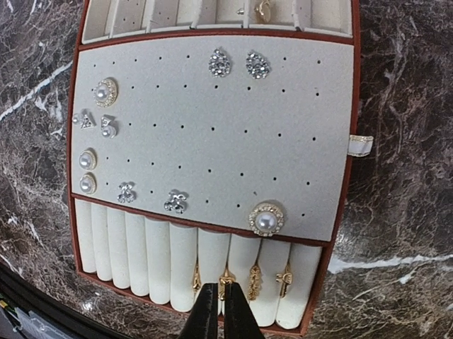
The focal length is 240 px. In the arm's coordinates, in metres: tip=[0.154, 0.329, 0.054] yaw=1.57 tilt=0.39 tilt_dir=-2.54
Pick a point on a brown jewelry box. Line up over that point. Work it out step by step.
Brown jewelry box: pixel (328, 245)
Going straight down, the gripper lands at: (230, 268)
Offset right in the image: about 0.046 m
Offset up in the image: about 0.016 m
Image right, in the arm's axes = (cos(yaw), sin(yaw)) = (cos(1.57), sin(1.57)) = (0.001, 1.000)
Image up, in the arm's axes = (-sin(yaw), cos(yaw)) = (-1.000, 0.001)
Move = offset right * image right + offset up * image up = 0.046 * (0.001, 1.000) + 0.016 * (-1.000, 0.001) = (-0.016, 0.046) m
New position = tip + move = (0.154, 0.329) + (-0.016, 0.046) = (0.138, 0.375) m
Distance to move = sqrt((-0.016)^2 + 0.046^2) = 0.049 m
Lined up to begin with (within 0.02 m)? 0.049 >= 0.02, so no
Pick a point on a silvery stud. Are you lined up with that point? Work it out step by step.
Silvery stud: pixel (257, 65)
Going straight down, the gripper lands at: (230, 268)
Offset right in the image: about 0.013 m
Offset up in the image: about 0.094 m
Image right, in the arm's axes = (cos(yaw), sin(yaw)) = (cos(1.57), sin(1.57)) = (0.001, 1.000)
Image up, in the arm's axes = (-sin(yaw), cos(yaw)) = (-1.000, 0.001)
Move = offset right * image right + offset up * image up = 0.013 * (0.001, 1.000) + 0.094 * (-1.000, 0.001) = (-0.094, 0.013) m
New position = tip + move = (0.154, 0.329) + (-0.094, 0.013) = (0.060, 0.342) m
Distance to move = sqrt((-0.094)^2 + 0.013^2) = 0.095 m
Lined up (within 0.02 m)? 0.095 >= 0.02, so no
